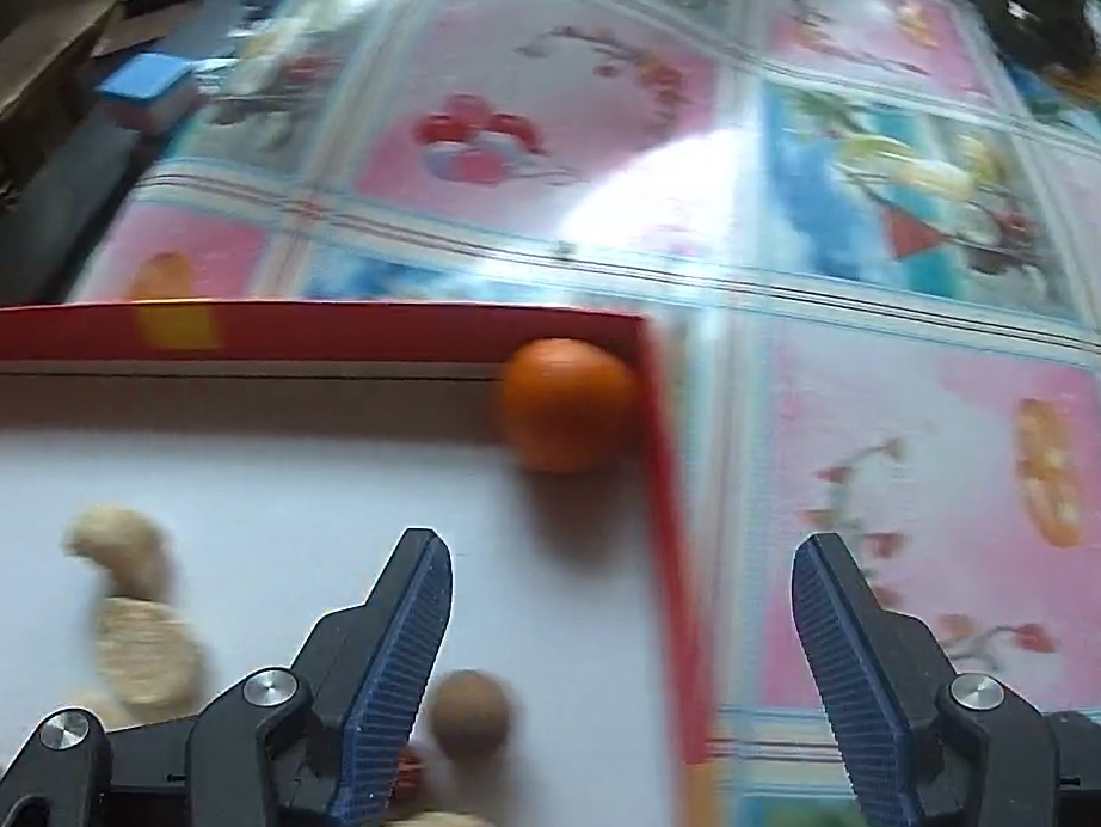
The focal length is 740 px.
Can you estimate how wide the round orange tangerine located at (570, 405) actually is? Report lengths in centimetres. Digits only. 3.6
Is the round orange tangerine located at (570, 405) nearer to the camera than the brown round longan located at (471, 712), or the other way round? brown round longan
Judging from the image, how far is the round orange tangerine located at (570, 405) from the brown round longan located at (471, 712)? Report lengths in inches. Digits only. 3.0
